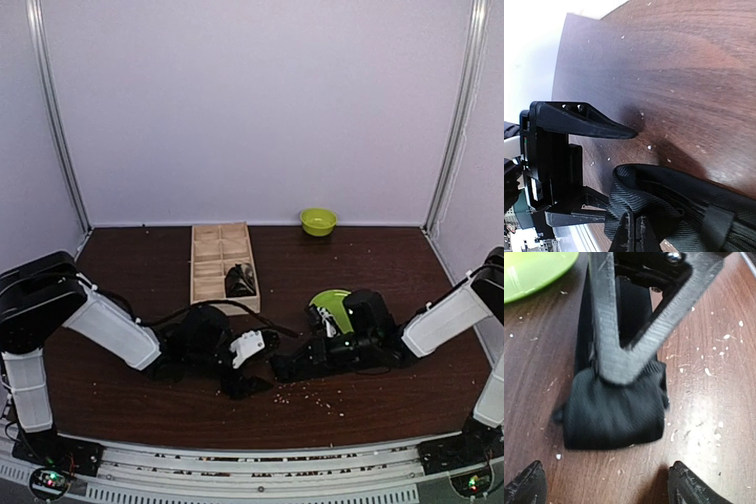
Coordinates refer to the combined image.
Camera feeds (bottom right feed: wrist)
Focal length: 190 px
Can you confirm the lime-green round plate at <521, 270> lies to the right of the end effector? Reply YES or NO.
NO

In the approach direction, what's the distance between the fingertips and the lime-green round plate at <521, 270>? A rough figure will do.
176 millimetres ahead.

Please tell me if, in the camera image, the end effector must shift up or down to be aimed at the lime-green round plate at <521, 270>.
Looks like up.

